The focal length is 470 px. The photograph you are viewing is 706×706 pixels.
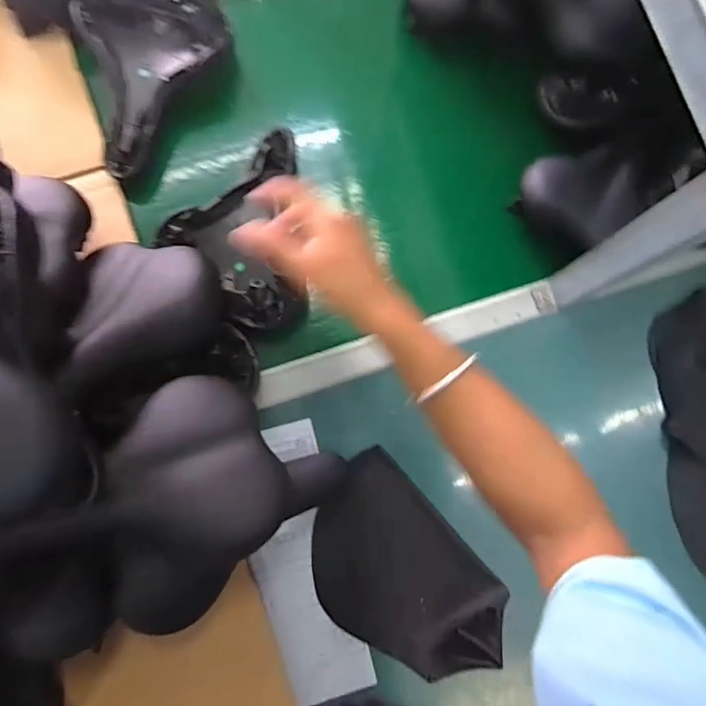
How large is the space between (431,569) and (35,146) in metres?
0.747

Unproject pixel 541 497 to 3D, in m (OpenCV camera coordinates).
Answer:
(0.129, 0.099, 0.320)

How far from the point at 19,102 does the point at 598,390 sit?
868 millimetres

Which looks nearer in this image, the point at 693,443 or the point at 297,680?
the point at 297,680

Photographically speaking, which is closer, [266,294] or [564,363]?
[266,294]

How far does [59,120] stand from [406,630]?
0.779m

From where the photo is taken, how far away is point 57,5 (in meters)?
0.584

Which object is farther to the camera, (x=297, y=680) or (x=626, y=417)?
(x=626, y=417)

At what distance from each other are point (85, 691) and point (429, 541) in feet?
1.260

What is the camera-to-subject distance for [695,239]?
38.8 centimetres

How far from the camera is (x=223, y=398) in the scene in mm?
436

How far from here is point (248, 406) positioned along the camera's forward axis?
453 mm

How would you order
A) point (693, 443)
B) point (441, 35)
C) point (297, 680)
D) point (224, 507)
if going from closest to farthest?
point (224, 507) → point (297, 680) → point (693, 443) → point (441, 35)

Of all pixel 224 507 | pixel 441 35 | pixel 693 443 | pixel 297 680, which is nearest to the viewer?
pixel 224 507

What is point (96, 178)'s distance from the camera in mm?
552

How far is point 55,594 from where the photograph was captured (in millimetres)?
407

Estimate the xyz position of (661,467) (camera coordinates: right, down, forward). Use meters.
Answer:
(0.385, 0.143, 0.583)

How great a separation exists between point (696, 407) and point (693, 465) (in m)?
0.071

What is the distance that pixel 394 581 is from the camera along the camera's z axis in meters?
0.531

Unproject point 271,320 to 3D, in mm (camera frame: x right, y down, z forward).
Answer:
(-92, -37, 525)

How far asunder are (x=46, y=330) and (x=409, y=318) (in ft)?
0.926

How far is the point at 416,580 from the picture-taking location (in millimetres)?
530

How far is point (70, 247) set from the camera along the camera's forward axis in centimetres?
46.8
